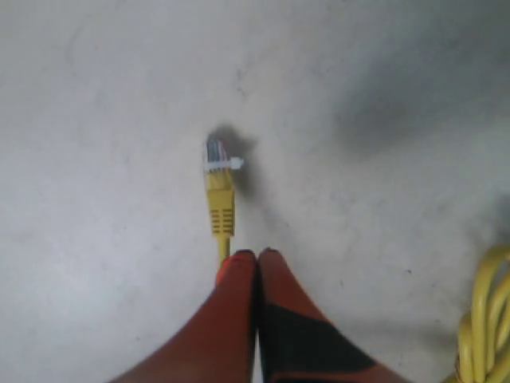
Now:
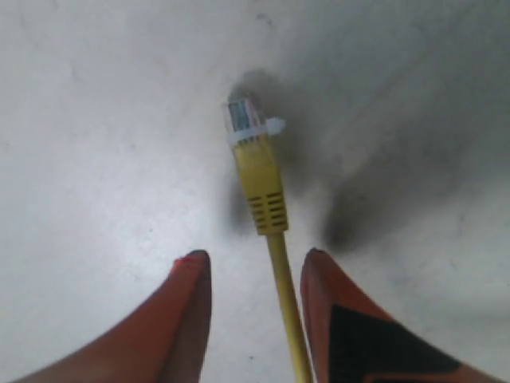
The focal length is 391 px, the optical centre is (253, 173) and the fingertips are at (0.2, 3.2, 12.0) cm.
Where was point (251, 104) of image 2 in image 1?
[222, 145]
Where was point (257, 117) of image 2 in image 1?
[225, 155]
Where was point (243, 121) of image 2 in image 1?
[215, 156]
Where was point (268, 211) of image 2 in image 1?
[222, 221]
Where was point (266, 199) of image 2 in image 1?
[222, 212]
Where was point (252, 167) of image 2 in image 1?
[215, 189]
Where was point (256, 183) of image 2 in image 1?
[217, 201]
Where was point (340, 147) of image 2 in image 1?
[277, 186]
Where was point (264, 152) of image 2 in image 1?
[226, 180]
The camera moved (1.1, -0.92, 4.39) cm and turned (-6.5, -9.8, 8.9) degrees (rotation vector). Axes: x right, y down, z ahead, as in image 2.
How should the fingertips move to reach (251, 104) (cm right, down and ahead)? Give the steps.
Match in image 1: (222, 145)
Lens distortion: small
With the camera's turn undone = (222, 145) rotated by (6.5, 9.8, -8.9) degrees = (281, 100)
Disparity in x = 281 − 251 = 30 px
Pixels from centre = 281 − 253 = 28 px
Depth = (focal length × move right − pixels from centre × move ahead) / disparity = (391 × 1.1 − 28 × 4.39) / 30 = (430.1 − 122.92) / 30 = 307.18 / 30 = 10.2 cm
Right of the camera = (x − centre x) × depth / focal length = (251 − 253) × 10.2 / 391 = -0.1 cm
Down from the camera = (y − centre y) × depth / focal length = (104 − 173) × 10.2 / 391 = -1.8 cm
Offset = (right, down, depth) − fingertips = (-0.1, -1.8, 10.2) − (0.2, 3.2, 12.0) = (-0.3, -5.0, -1.8) cm
Would closing now pinch that exact spot? no
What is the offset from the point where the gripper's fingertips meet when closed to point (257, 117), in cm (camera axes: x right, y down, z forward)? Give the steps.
Match in image 1: (225, 155)
Lens distortion: small
With the camera's turn undone = (225, 155) rotated by (6.5, 9.8, -8.9) degrees = (286, 110)
Disparity in x = 286 − 257 = 29 px
Pixels from centre = 286 − 253 = 33 px
Depth = (focal length × move right − pixels from centre × move ahead) / disparity = (391 × 1.1 − 33 × 4.39) / 29 = (430.1 − 144.87) / 29 = 285.23 / 29 = 9.8 cm
Right of the camera = (x − centre x) × depth / focal length = (257 − 253) × 9.8 / 391 = 0.1 cm
Down from the camera = (y − centre y) × depth / focal length = (117 − 173) × 9.8 / 391 = -1.4 cm
Offset = (right, down, depth) − fingertips = (0.1, -1.4, 9.8) − (0.2, 3.2, 12.0) = (-0.1, -4.6, -2.2) cm
Would closing now pinch that exact spot? no
